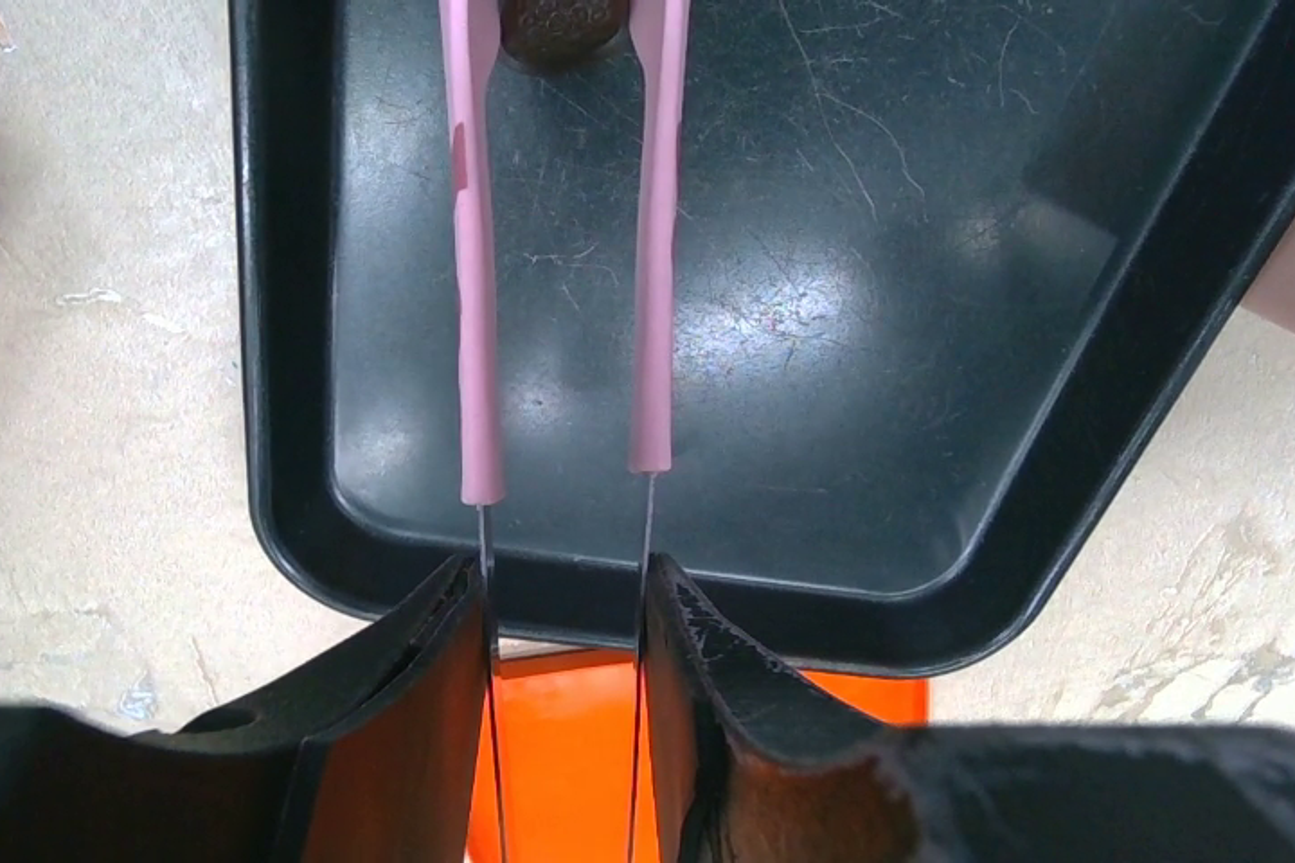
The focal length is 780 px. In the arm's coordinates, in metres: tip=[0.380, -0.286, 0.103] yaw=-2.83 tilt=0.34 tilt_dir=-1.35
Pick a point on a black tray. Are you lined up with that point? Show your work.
Black tray: pixel (995, 184)
Going straight down, the gripper lands at: (569, 385)
Error right in the picture ≈ 0.110 m
Error up in the picture ≈ 0.057 m
Picture right, in the arm's axes = (cos(yaw), sin(yaw)) = (cos(-2.83), sin(-2.83)) = (-0.952, -0.307)
Picture up, in the arm's axes = (-sin(yaw), cos(yaw)) = (0.307, -0.952)
Move = error right · picture right + error up · picture up = 0.110 · (-0.952, -0.307) + 0.057 · (0.307, -0.952) = (-0.087, -0.088) m
New position = tip + move = (0.380, -0.286) + (-0.087, -0.088) = (0.293, -0.374) m
Distance to move = √((-0.087)² + (-0.088)²) = 0.124 m
Lined up (within 0.02 m)? 0.124 ≥ 0.02, so no
